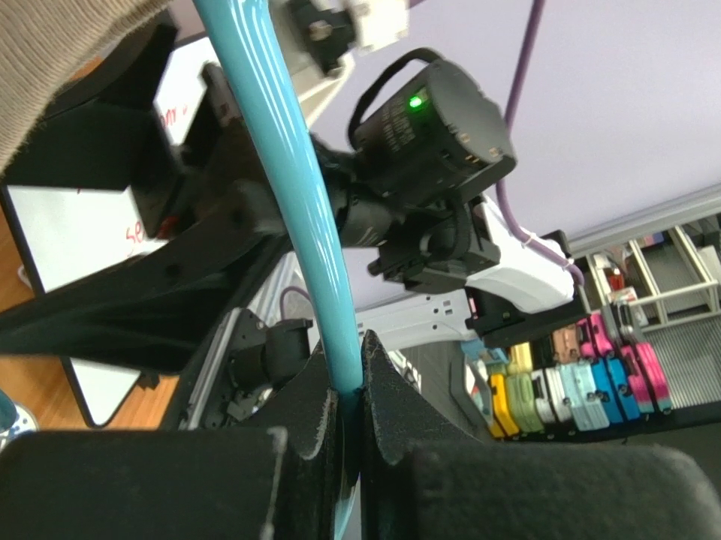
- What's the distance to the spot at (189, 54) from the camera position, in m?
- 0.510 m.
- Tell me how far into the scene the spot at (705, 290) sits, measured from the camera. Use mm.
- 3988 mm.
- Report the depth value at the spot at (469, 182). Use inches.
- 10.0 in.
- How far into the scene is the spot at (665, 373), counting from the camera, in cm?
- 381.5 cm.
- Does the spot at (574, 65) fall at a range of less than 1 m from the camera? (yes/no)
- Yes.
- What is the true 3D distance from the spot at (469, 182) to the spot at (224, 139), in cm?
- 12.6 cm.
